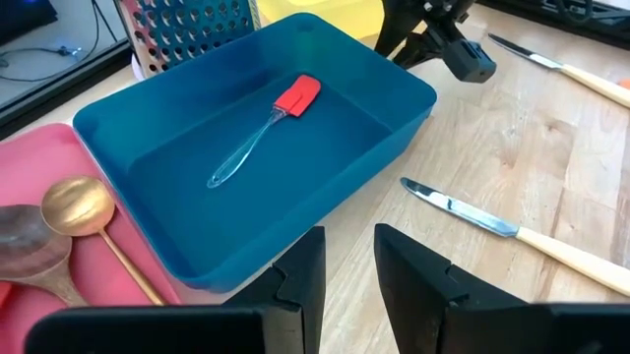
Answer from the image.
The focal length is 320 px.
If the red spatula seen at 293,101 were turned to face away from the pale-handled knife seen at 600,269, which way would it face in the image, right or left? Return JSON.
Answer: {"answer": "left"}
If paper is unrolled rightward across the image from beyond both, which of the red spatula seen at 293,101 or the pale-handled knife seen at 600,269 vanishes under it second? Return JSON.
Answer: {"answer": "the pale-handled knife"}
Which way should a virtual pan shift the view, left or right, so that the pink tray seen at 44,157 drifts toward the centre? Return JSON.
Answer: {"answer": "left"}
